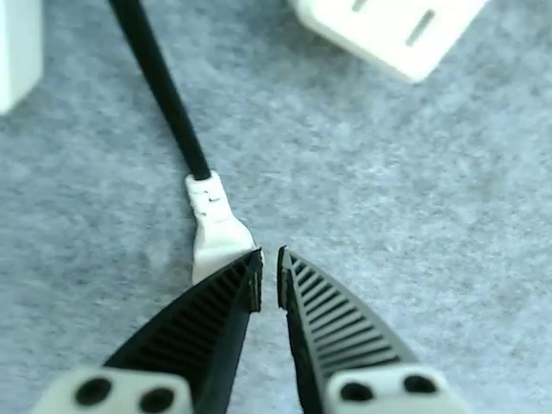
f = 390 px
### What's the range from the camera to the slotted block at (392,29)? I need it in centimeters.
about 7.6 centimeters

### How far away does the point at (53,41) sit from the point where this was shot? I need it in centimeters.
about 7.7 centimeters

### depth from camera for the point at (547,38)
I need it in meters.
about 0.080 meters

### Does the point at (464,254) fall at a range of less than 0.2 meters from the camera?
yes

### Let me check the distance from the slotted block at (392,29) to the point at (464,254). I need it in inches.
about 3.3 inches

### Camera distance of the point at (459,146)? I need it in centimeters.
about 9.9 centimeters

